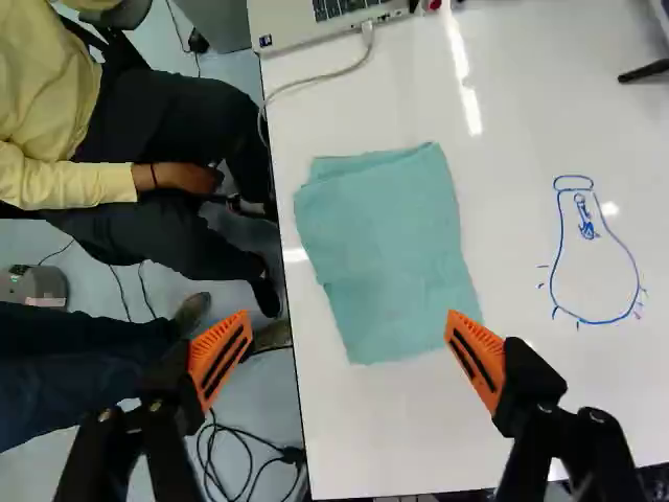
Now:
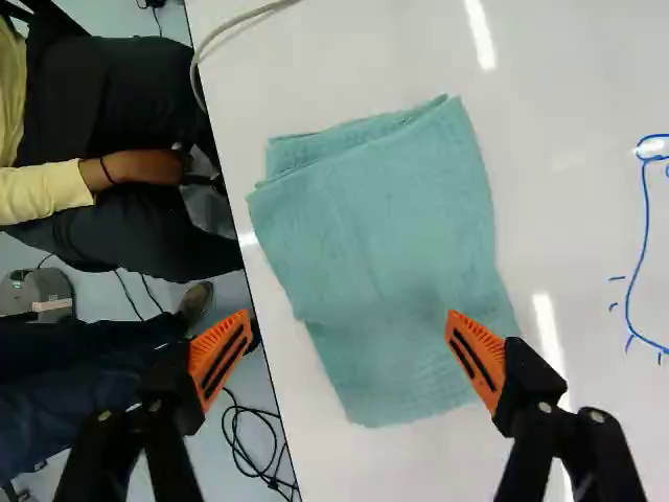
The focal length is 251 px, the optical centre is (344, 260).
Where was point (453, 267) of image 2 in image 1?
[432, 250]
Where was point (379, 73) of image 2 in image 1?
[390, 125]
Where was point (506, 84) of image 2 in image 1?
[470, 139]
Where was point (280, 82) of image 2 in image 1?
[323, 123]
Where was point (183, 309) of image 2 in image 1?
[178, 316]
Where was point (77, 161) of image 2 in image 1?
[131, 164]
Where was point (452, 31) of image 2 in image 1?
[437, 105]
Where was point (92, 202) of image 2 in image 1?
[135, 199]
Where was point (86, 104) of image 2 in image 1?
[149, 121]
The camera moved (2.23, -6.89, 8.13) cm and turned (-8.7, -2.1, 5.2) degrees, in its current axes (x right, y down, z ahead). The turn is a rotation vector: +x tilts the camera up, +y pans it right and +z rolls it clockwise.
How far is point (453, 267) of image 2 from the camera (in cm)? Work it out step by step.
Match in image 1: (432, 250)
Lens distortion: small
With the camera's turn undone = (432, 250) rotated by (8.7, 2.1, -5.2) degrees = (441, 202)
Disparity in y = 202 - 267 = -65 px
Pixels from centre = 202 - 260 = -58 px
Depth = (focal length × move down - pixels from centre × move ahead) / disparity = (251 × (-6.89) - (-58) × 8.13) / (-65) = (-1729.39 - (-471.54)) / (-65) = -1257.85 / (-65) = 19.4 cm
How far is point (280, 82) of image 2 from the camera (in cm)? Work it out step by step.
Match in image 1: (323, 123)
Lens distortion: small
With the camera's turn undone = (323, 123) rotated by (8.7, 2.1, -5.2) degrees = (315, 72)
Disparity in x = 315 - 280 = 35 px
Pixels from centre = 315 - 344 = -29 px
Depth = (focal length × move right - pixels from centre × move ahead) / disparity = (251 × 2.23 - (-29) × 8.13) / 35 = (559.73 - (-235.77)) / 35 = 795.5 / 35 = 22.7 cm
